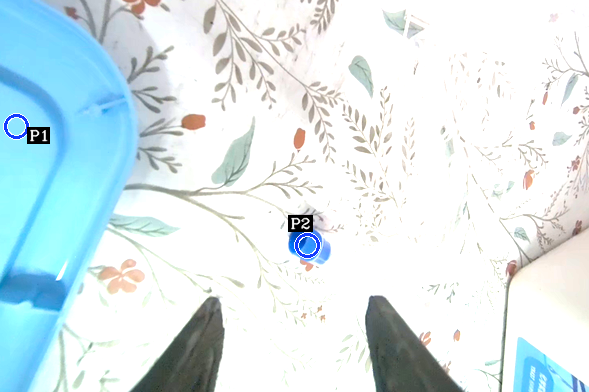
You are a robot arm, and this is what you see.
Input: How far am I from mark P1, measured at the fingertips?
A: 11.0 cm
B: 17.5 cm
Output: A
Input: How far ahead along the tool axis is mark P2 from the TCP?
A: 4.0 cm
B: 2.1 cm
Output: A
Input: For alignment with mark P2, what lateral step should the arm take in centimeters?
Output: Right: 0.6 cm
